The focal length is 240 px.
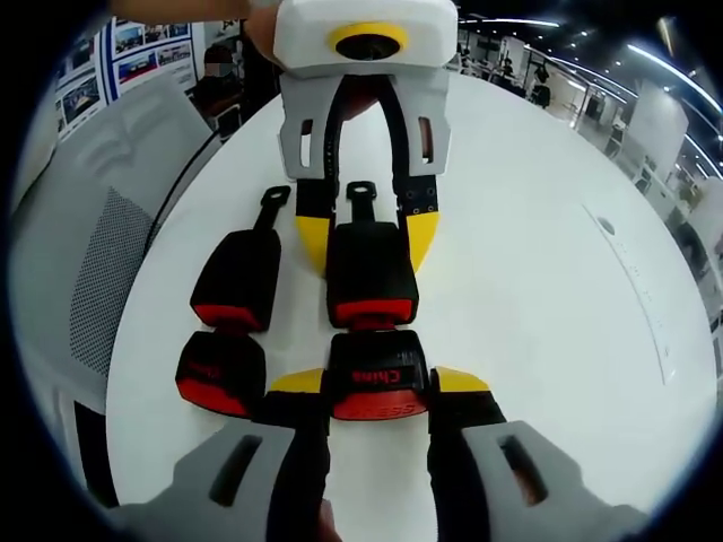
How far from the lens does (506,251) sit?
7.54 inches

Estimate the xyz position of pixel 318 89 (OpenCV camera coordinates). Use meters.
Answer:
(-0.026, -0.094, 0.096)

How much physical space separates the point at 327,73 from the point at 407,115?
4.8 cm

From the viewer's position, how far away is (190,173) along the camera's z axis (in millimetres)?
268

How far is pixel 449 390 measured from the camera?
0.084 m

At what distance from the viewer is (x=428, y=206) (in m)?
0.137

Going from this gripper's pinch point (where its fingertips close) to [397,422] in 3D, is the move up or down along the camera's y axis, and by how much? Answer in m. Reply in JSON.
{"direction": "down", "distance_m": 0.022}

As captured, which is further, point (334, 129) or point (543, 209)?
point (543, 209)

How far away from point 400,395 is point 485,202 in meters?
0.210

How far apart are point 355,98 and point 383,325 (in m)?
0.135

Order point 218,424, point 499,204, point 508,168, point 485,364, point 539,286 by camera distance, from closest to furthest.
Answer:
1. point 218,424
2. point 485,364
3. point 539,286
4. point 499,204
5. point 508,168

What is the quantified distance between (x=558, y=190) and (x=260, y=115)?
0.578 metres

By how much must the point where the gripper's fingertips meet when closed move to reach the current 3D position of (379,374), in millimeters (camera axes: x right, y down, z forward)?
(1, -13, -19)

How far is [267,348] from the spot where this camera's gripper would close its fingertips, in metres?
0.070

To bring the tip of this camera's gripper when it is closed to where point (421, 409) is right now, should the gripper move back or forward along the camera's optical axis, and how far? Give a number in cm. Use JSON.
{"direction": "back", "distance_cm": 2.3}

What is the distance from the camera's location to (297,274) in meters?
0.171

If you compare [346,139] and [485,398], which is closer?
[485,398]

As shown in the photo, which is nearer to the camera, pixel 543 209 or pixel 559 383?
pixel 559 383

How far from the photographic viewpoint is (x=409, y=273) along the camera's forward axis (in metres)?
0.134

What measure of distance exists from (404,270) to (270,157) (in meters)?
0.263

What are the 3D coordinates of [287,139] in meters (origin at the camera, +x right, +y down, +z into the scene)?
(-0.043, -0.071, 0.109)

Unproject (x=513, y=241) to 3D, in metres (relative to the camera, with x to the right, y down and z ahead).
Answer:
(0.139, -0.029, 0.198)

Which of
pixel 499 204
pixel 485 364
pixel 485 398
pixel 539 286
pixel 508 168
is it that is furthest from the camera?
pixel 508 168

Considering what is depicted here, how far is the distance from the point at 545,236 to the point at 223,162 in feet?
1.415

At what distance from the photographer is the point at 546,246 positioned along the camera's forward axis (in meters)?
0.195

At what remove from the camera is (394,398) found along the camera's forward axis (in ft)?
0.334

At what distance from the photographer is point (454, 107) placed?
15.52 inches
